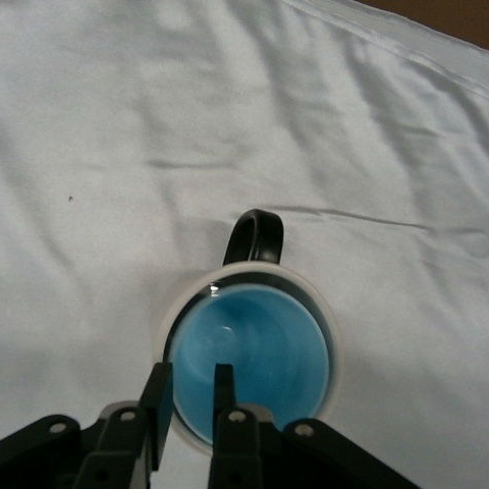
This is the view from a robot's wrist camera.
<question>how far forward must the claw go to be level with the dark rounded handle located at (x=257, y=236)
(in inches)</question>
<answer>2.1 in.</answer>
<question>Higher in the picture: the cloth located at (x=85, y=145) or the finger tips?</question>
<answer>The cloth located at (x=85, y=145).</answer>
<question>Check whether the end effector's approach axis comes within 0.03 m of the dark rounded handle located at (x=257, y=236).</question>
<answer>Nope.</answer>
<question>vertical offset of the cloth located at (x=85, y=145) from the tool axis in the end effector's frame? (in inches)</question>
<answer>Up 4.8 in.</answer>
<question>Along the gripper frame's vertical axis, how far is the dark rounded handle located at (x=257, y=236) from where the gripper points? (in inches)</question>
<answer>Up 2.5 in.</answer>
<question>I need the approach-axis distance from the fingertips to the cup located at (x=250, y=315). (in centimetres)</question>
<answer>6.6 cm.</answer>
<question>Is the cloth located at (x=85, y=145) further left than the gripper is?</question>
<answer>Yep.</answer>
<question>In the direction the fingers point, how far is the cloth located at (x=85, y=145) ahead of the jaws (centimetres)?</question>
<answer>10.4 cm.</answer>
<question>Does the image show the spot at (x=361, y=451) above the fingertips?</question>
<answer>Nope.</answer>
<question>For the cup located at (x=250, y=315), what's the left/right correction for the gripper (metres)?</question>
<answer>Right 0.029 m.</answer>
